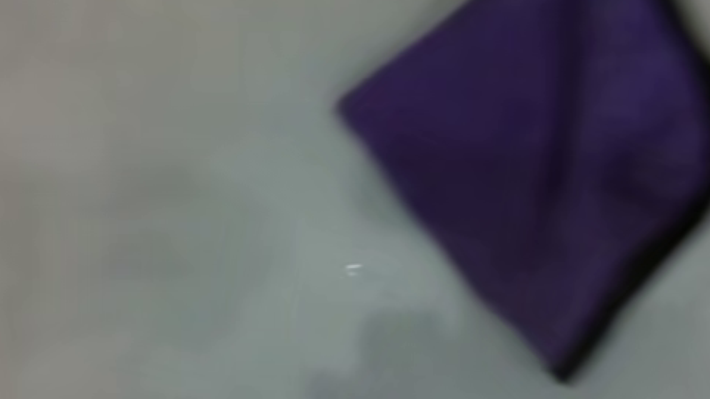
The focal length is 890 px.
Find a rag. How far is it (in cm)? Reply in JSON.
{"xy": [561, 143], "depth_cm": 30.8}
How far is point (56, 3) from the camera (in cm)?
30.9
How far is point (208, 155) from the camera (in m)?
0.31
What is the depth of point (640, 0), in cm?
30.7
